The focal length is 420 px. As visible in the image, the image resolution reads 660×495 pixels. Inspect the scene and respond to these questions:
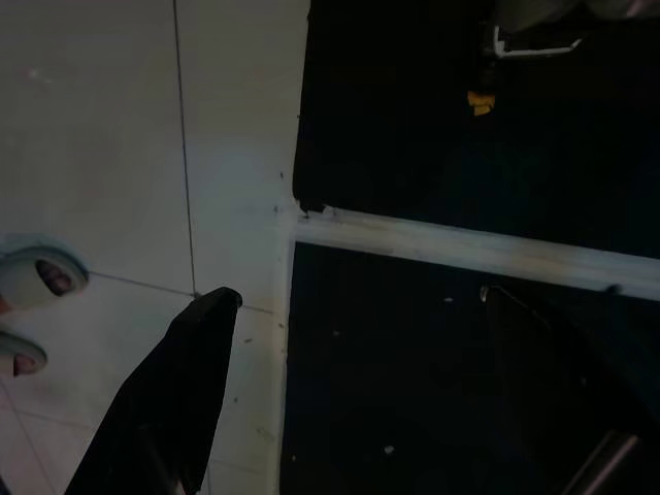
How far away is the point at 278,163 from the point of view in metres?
0.62

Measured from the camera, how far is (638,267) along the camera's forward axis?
587 mm

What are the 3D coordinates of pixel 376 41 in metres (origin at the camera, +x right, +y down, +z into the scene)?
(0.052, -0.246, 0.506)

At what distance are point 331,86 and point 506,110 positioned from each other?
221 millimetres

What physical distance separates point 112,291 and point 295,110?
547 mm

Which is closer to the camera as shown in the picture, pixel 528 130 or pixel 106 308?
pixel 528 130

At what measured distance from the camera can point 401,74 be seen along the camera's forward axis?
1.702 feet

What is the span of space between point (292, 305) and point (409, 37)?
0.47m

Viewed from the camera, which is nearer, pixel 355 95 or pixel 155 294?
pixel 355 95

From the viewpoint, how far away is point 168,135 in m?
0.64

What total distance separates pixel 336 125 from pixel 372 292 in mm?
280

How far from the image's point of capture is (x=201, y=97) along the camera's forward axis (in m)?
0.60

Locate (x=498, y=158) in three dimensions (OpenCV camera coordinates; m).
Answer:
(0.214, -0.114, 0.545)

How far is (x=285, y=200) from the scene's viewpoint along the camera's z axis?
64.6 centimetres

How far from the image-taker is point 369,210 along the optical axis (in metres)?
0.62

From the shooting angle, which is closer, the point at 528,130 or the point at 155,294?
the point at 528,130

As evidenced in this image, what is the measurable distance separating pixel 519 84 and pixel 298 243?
383 millimetres

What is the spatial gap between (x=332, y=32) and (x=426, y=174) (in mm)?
217

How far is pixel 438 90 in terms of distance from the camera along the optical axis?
51.8 centimetres

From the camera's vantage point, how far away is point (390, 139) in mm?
561

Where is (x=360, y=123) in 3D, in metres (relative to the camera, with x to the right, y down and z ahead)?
(0.036, -0.163, 0.559)
